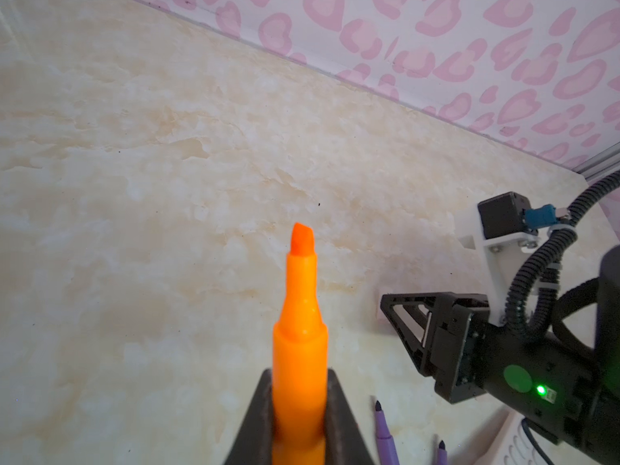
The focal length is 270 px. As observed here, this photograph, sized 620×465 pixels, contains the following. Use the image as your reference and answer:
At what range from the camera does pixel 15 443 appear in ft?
0.544

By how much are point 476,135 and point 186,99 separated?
21.59 inches

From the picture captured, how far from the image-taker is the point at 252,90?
38.3 centimetres

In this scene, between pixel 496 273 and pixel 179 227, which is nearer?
pixel 496 273

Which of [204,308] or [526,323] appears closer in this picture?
[526,323]

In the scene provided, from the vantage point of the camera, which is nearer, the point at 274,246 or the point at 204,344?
the point at 204,344

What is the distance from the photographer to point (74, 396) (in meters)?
0.185

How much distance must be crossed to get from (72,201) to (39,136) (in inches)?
3.00

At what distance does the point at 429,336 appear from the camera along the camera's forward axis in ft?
0.722

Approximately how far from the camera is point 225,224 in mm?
283

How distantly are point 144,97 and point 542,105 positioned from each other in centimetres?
71.0

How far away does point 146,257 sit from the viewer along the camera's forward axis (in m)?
0.240

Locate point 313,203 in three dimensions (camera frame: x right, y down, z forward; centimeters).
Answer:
(0.2, -3.4, 33.9)

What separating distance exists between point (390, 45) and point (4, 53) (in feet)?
1.690

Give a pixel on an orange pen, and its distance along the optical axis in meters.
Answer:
(300, 323), 0.074 meters

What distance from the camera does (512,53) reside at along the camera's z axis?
0.480 metres

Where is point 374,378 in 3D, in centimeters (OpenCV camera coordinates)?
(6.3, 13.6, 27.5)

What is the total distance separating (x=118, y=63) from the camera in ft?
1.039
